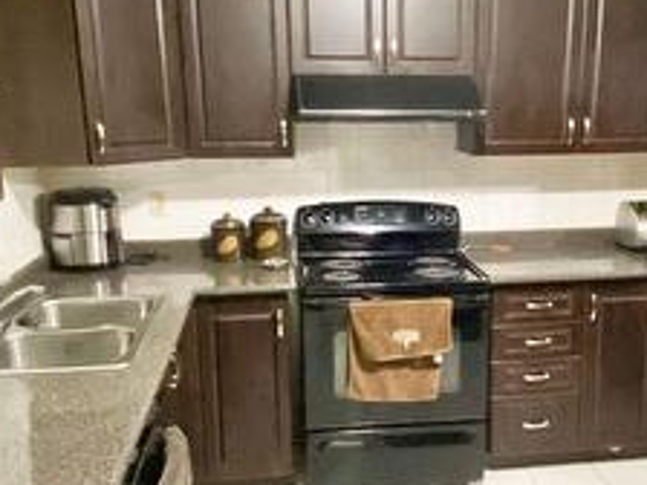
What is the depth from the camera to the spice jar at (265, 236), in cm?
321.1
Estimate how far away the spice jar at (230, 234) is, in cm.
317.8
